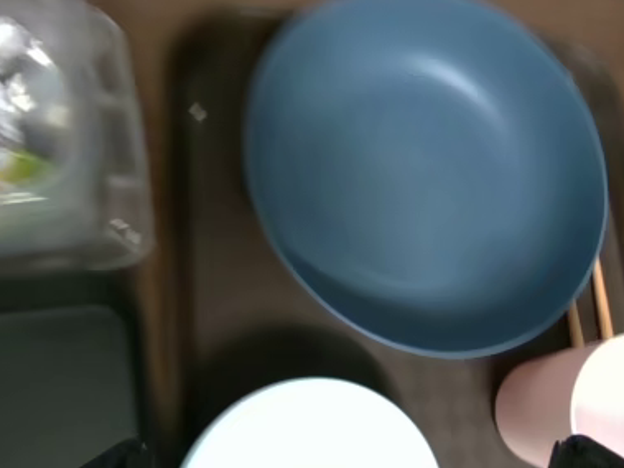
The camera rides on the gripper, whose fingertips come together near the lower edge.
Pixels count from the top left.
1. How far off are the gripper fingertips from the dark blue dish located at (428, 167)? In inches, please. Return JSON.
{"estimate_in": 10.0}
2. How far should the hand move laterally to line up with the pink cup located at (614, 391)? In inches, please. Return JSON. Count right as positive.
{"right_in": 5.4}
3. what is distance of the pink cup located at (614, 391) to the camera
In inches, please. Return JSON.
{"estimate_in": 10.8}
